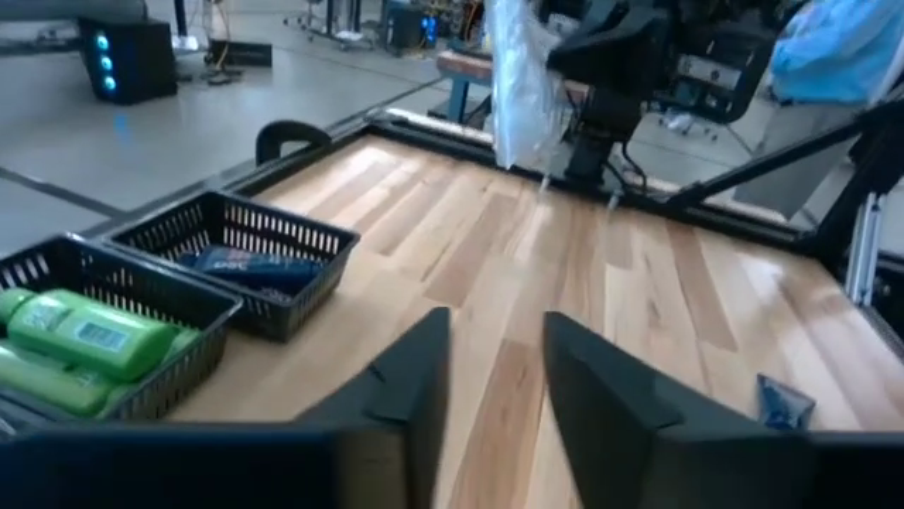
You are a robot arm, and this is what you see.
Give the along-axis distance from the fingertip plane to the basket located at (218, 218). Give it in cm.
About 30.6 cm.
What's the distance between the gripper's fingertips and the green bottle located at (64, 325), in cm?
approx 28.0 cm
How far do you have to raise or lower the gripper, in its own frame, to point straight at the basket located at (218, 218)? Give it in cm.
The up/down move of the end effector in its own frame that lines it up with the basket located at (218, 218) is 5.2 cm down.
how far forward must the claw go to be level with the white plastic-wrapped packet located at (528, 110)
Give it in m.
It's 0.164 m.
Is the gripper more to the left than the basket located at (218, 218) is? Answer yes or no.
No.
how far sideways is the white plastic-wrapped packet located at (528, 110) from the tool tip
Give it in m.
Roughly 0.029 m right for the white plastic-wrapped packet located at (528, 110).
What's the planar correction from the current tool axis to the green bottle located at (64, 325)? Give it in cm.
In gripper coordinates, pointing the fingers straight at the green bottle located at (64, 325) calls for a shift of 23.6 cm left and 7.0 cm down.
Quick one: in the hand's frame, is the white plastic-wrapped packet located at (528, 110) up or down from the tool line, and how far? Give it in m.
The gripper's vertical error to the white plastic-wrapped packet located at (528, 110), expressed in its own frame, is 0.046 m up.
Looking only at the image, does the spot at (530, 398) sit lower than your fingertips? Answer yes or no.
Yes.
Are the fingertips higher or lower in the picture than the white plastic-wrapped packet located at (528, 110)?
The fingertips are lower in the picture.
